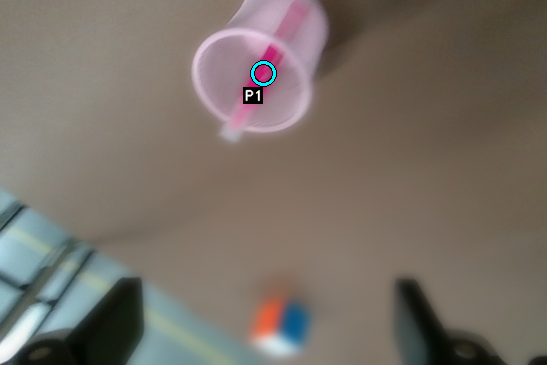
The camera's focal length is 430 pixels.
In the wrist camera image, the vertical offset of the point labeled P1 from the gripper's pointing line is 8.8 centimeters up.
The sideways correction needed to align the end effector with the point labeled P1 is 1.7 centimeters to the left.
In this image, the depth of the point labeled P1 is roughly 33.0 centimeters.
